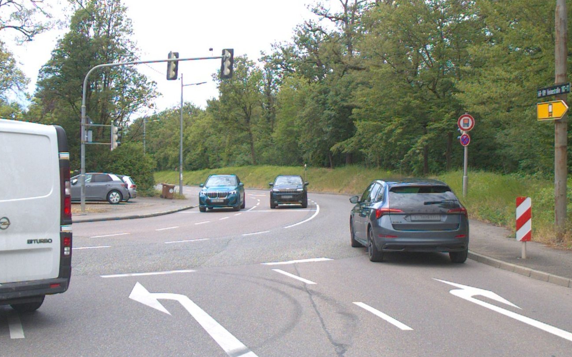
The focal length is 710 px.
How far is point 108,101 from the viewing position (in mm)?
44714

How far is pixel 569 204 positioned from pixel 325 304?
866 centimetres

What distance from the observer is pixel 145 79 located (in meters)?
49.3

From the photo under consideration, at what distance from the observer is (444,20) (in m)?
46.3

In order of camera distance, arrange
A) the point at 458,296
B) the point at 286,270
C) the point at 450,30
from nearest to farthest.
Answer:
the point at 458,296, the point at 286,270, the point at 450,30

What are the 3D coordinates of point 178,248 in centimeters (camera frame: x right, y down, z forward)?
(-225, 140, 1473)

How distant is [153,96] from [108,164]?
217 inches

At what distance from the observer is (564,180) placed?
18047mm

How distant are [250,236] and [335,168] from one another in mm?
48838

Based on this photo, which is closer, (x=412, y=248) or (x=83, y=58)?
(x=412, y=248)

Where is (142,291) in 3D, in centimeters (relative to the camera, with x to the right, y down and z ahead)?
(-181, 136, 887)

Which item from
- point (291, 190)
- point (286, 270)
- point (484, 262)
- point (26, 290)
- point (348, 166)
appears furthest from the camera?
point (348, 166)

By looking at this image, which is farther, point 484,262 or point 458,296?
point 484,262

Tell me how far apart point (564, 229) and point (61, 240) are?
11.2 m

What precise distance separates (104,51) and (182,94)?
617 centimetres

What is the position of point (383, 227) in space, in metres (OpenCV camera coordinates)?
(1.66, 0.80, 12.18)

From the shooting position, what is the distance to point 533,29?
21.7 m

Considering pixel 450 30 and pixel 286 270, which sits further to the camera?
pixel 450 30

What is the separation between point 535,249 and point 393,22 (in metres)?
33.5

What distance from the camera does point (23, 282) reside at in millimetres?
6369

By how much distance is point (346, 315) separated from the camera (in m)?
7.72

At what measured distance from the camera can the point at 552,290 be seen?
32.6ft

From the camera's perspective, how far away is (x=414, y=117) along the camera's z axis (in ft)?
151
